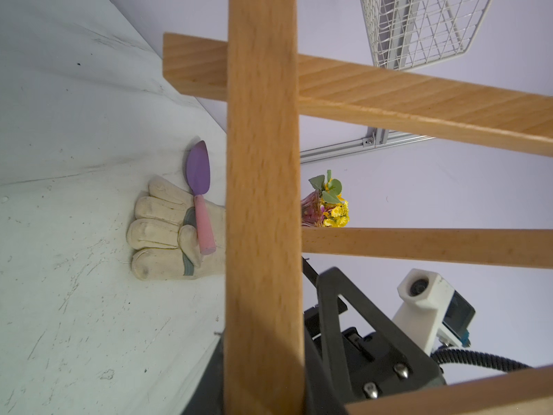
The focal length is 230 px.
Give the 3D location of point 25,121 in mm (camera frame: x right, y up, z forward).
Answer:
(-228, 73, 201)

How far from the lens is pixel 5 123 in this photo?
7.39 inches

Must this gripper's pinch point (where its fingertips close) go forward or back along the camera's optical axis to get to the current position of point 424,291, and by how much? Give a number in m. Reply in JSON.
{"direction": "forward", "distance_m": 0.116}

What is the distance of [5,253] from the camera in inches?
7.07

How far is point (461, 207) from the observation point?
60.3 centimetres

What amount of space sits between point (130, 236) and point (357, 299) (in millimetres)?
270

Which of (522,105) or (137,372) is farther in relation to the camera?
(137,372)

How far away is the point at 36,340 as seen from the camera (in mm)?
193

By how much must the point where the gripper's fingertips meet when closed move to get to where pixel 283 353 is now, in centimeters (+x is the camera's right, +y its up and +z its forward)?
(0.5, 0.9, -2.7)

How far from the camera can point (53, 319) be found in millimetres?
206

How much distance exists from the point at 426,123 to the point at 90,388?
1.135ft

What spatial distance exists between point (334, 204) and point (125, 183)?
360 millimetres

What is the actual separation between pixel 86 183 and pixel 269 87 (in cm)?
26.8

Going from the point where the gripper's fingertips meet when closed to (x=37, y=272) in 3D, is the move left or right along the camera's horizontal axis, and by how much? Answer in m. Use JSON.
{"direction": "left", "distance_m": 0.208}

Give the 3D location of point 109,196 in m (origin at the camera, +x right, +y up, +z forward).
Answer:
(-0.200, 0.012, 0.272)

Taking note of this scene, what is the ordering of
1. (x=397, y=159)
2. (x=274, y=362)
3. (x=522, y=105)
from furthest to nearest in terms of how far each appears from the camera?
(x=397, y=159) → (x=522, y=105) → (x=274, y=362)

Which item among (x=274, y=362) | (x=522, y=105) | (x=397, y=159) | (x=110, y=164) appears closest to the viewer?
(x=274, y=362)

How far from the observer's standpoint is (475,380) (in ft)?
0.294

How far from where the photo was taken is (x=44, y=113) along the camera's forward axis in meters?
0.217

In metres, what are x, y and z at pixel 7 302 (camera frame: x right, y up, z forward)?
(-0.215, -0.071, 0.178)

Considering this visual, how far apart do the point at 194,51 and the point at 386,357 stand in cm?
19.2

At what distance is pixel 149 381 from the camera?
0.963 feet

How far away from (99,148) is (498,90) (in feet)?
1.126

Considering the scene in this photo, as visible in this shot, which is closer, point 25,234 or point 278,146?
point 278,146

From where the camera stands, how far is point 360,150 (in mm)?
692

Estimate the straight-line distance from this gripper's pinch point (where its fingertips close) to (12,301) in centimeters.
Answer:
22.8
